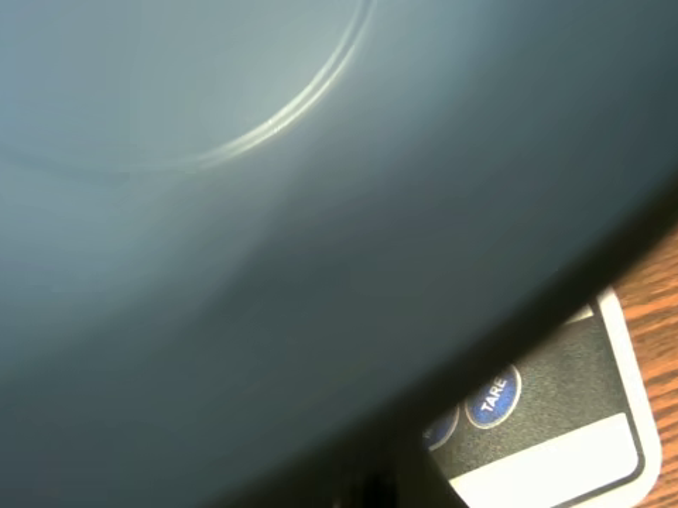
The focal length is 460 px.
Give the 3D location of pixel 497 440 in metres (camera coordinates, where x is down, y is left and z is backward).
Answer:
(0.042, -0.036, -0.100)

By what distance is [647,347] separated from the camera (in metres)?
0.116

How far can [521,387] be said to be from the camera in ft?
0.325

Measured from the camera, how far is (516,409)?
9.9 centimetres

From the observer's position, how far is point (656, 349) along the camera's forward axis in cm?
11.5

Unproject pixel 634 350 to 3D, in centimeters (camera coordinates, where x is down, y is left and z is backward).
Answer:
(2.6, -7.9, -11.6)

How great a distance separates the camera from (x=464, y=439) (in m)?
0.100

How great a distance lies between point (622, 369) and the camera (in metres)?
0.099

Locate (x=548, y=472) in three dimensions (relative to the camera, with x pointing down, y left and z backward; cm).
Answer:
(5.0, -4.8, -10.0)

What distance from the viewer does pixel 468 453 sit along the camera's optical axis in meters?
0.100

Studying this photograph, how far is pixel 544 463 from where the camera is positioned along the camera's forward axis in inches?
3.93

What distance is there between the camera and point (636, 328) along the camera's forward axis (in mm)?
116

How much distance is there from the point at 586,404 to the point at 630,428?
1.2 centimetres
